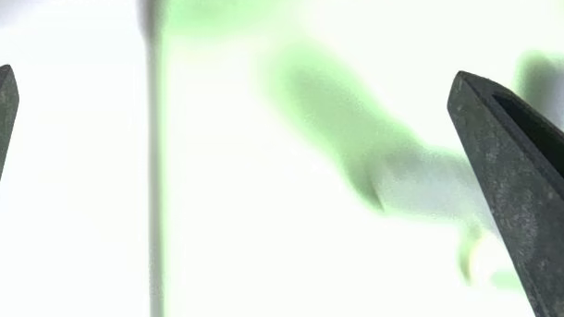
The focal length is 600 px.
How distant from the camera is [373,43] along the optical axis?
363 mm

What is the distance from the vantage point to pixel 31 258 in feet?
0.984

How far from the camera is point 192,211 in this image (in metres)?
0.329

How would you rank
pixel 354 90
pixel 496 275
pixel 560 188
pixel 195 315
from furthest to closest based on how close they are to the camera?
pixel 496 275, pixel 354 90, pixel 195 315, pixel 560 188

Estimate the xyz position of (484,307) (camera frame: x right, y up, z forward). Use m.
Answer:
(0.122, -0.091, 0.401)

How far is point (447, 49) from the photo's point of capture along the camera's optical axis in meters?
0.382

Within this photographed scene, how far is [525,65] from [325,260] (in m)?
0.180

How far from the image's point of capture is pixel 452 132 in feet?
1.265

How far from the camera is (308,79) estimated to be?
0.350 metres

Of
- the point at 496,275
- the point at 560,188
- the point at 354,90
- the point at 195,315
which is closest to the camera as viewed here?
the point at 560,188

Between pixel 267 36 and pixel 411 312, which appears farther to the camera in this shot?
pixel 411 312

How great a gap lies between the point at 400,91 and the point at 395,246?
92 millimetres

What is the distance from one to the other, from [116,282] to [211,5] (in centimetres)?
16.0

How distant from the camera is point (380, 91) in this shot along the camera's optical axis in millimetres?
367

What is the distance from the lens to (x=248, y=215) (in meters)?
0.341

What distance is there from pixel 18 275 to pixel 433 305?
0.244 meters

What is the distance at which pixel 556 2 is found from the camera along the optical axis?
410mm

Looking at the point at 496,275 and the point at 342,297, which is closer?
the point at 342,297

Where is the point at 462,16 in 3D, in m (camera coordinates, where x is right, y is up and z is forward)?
(0.110, 0.089, 0.385)

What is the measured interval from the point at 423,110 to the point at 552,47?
0.338 feet

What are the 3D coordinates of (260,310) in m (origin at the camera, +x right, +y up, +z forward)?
(-0.014, -0.086, 0.347)

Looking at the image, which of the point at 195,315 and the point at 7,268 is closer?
the point at 7,268

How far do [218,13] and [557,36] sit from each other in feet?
0.743
